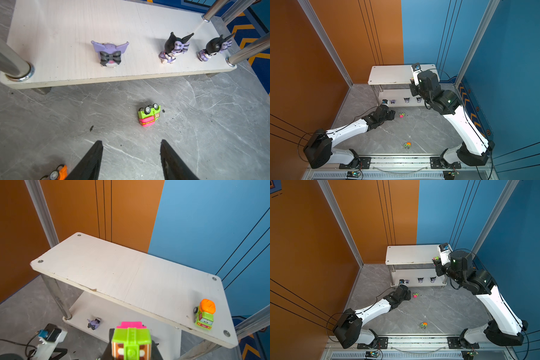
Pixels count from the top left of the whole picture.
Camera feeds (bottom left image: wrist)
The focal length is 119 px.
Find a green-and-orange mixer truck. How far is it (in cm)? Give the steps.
Pixel: (204, 313)
Opposite edges: (201, 327), (207, 299)
Size in the image = sqrt((207 - 201)^2 + (327 - 299)^2) = 29 px
True size ≈ 5.4 cm
Distance from the camera = focal length * true size / size in the image = 119 * 5.4 / 29 = 22.2 cm
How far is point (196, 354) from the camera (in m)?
0.308
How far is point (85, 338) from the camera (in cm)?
52.8
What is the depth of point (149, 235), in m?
0.536
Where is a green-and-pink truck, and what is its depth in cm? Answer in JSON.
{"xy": [131, 352], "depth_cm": 6.5}
